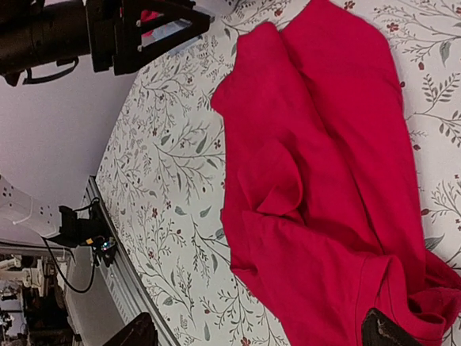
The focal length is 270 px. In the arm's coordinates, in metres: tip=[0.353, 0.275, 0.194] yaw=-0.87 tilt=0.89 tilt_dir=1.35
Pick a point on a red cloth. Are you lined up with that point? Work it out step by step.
Red cloth: at (321, 213)
Spot straight below the gripper: (361, 279)
Offset right in the picture ≈ -0.041 m
Offset up in the picture ≈ 0.062 m
Picture right, in the arm's axes = (cos(yaw), sin(yaw)) = (cos(-0.87), sin(-0.87)) = (0.645, -0.764)
Picture up, in the arm's axes = (-sin(yaw), cos(yaw)) = (0.764, 0.645)
Move = offset right × picture right + offset up × picture up = -0.041 × (0.645, -0.764) + 0.062 × (0.764, 0.645) = (0.021, 0.071) m
New position = tip + move = (0.353, 0.275) + (0.021, 0.071) = (0.374, 0.346) m
Distance to move = √(0.021² + 0.071²) = 0.074 m
Lined up (within 0.02 m)? 0.074 ≥ 0.02, so no
